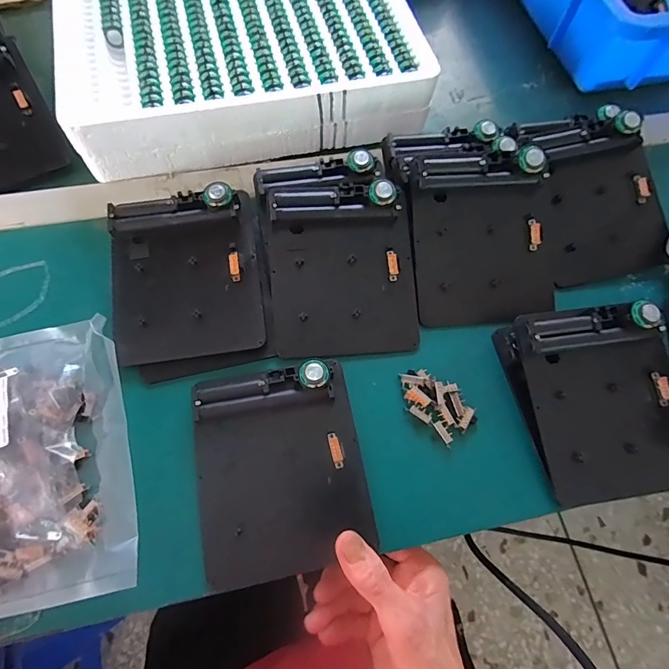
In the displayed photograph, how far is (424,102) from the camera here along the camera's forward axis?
0.379 metres

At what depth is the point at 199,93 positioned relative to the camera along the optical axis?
34.1 centimetres

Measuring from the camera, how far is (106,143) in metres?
0.326

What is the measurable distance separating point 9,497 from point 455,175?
1.196ft

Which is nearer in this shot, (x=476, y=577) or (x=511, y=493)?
(x=511, y=493)

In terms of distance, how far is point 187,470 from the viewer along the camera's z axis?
0.873 ft

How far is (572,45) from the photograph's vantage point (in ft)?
1.450

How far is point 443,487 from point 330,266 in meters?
0.179

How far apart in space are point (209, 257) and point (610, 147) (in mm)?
345

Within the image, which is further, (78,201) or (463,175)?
(78,201)

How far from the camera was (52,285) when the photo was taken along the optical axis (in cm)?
31.0

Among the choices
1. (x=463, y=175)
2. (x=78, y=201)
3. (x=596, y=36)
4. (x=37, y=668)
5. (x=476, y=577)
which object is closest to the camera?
(x=463, y=175)

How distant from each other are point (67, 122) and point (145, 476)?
274 millimetres

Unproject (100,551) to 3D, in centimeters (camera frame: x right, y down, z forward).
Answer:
(-14.1, 13.0, 23.5)

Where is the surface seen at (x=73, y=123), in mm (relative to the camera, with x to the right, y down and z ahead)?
(-202, -162, 307)

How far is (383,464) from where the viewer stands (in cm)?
27.9

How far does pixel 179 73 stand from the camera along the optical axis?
349 millimetres

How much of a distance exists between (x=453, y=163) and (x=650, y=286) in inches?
8.01

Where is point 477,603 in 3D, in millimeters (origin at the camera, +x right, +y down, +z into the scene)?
(323, 612, 915)

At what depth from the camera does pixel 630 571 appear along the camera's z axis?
969 millimetres

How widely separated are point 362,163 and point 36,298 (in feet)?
0.908

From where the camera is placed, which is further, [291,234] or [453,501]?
[291,234]

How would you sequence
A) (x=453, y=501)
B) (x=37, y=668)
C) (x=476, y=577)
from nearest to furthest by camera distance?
(x=453, y=501)
(x=37, y=668)
(x=476, y=577)
